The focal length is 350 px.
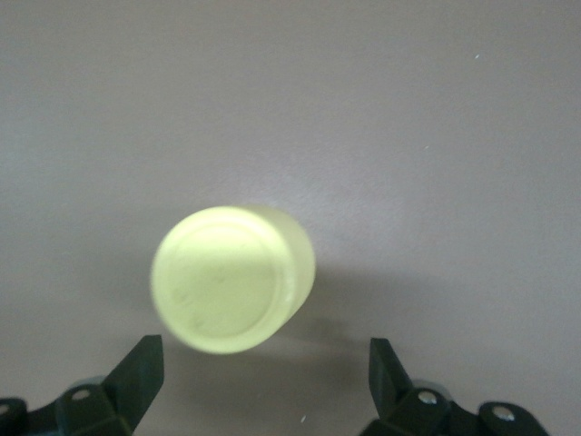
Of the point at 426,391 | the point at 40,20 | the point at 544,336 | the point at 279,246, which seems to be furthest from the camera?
the point at 40,20

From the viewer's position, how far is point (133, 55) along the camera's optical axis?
22.8 cm

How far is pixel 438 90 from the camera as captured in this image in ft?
0.725

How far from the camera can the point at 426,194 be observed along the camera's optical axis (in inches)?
8.52

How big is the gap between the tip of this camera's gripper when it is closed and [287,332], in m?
0.050

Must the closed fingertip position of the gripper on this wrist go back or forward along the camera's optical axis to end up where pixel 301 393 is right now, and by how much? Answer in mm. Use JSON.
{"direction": "forward", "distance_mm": 46}

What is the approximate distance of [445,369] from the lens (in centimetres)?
20.8

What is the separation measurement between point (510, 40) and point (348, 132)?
120 mm

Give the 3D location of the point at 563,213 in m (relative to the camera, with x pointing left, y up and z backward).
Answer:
(-0.166, 0.003, -0.213)

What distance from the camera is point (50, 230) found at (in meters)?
0.221

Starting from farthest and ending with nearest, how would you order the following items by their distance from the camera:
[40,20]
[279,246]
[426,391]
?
[40,20], [279,246], [426,391]

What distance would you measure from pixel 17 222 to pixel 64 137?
0.062 m

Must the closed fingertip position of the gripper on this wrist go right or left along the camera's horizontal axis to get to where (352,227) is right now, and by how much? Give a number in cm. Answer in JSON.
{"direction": "right", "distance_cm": 4.8}

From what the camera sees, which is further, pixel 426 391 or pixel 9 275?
pixel 9 275

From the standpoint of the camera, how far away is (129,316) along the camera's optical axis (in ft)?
0.709

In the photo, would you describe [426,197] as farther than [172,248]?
Yes

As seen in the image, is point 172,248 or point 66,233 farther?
point 66,233

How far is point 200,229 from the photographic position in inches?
5.19

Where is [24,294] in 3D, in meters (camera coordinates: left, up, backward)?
(0.169, -0.047, -0.219)

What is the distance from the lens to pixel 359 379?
8.25 inches

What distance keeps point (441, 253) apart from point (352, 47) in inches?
5.58

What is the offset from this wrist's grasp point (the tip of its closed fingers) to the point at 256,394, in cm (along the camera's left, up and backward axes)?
(1.1, -4.6, -4.7)

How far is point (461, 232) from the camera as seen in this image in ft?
0.703

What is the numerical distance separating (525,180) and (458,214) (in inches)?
1.84

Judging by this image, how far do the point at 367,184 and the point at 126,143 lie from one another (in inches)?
6.10

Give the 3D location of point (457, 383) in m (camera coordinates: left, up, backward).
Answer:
(-0.098, -0.098, -0.207)

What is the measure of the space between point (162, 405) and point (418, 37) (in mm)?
280
